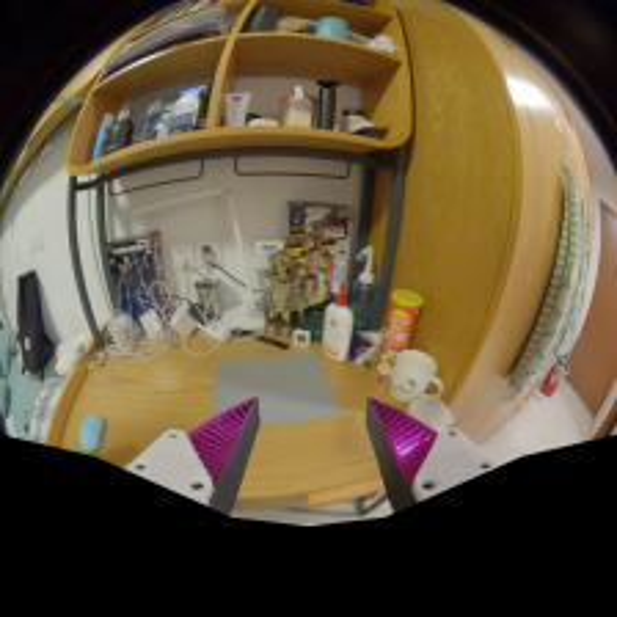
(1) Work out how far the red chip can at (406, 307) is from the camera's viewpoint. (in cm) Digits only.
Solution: 45.9
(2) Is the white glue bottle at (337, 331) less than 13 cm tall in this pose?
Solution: no
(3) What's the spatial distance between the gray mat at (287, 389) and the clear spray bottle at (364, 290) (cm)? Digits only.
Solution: 34.6
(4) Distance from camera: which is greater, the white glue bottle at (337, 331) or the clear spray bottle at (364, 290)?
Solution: clear spray bottle
